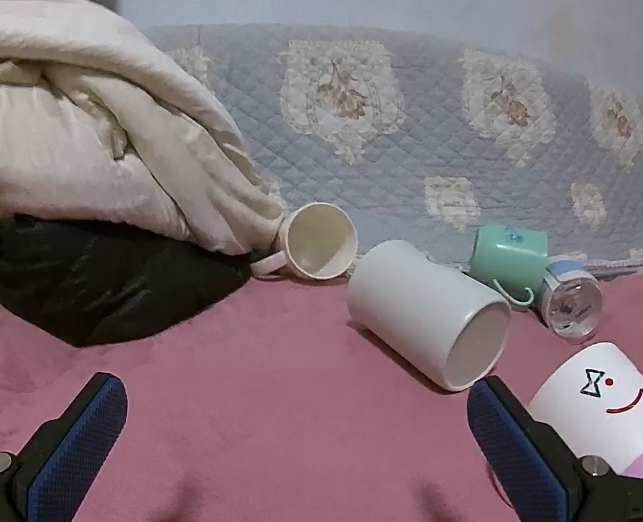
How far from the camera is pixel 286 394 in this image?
0.824ft

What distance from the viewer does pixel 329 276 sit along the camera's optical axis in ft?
1.440

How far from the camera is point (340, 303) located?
0.393 m

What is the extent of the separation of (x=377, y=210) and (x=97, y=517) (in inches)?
20.61

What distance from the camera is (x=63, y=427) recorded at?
0.075 meters

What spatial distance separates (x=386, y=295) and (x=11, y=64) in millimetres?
368

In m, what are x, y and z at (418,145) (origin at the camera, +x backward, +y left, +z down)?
(-0.599, -0.152, -0.178)

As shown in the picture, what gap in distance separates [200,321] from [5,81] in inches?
10.89

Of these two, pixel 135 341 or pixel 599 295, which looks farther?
pixel 599 295

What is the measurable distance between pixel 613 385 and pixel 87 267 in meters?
0.354

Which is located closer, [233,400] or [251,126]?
[233,400]

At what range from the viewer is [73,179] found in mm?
253

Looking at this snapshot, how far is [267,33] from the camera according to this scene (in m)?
0.567

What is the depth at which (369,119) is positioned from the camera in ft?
1.941

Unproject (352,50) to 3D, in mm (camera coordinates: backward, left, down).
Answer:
(-579, -54, -333)

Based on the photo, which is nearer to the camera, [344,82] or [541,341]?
[541,341]

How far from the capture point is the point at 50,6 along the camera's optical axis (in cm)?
27.5
